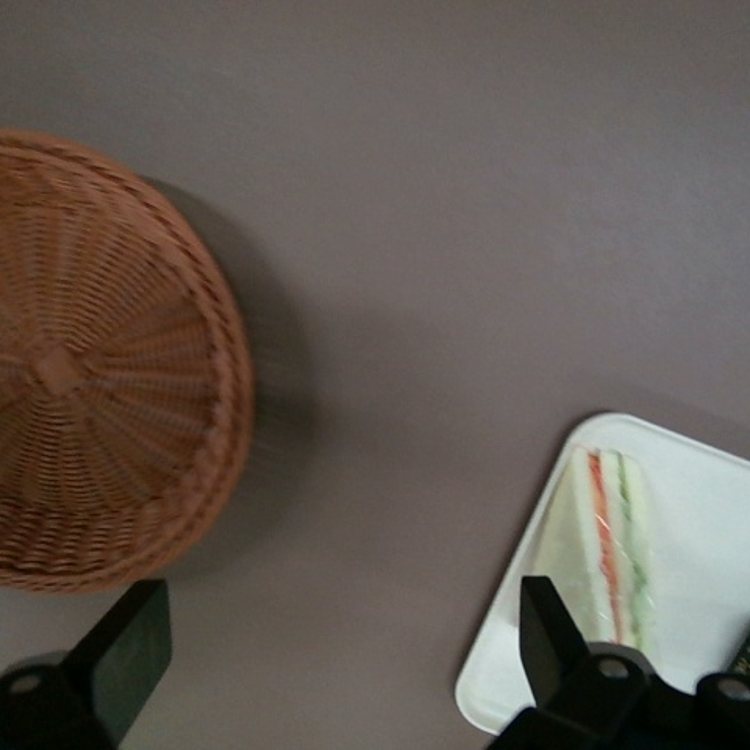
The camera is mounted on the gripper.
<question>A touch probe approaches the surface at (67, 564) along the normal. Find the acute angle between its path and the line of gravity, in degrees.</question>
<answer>59</answer>
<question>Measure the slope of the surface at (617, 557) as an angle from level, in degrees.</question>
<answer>2</answer>
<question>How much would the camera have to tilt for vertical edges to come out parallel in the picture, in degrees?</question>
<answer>76</answer>
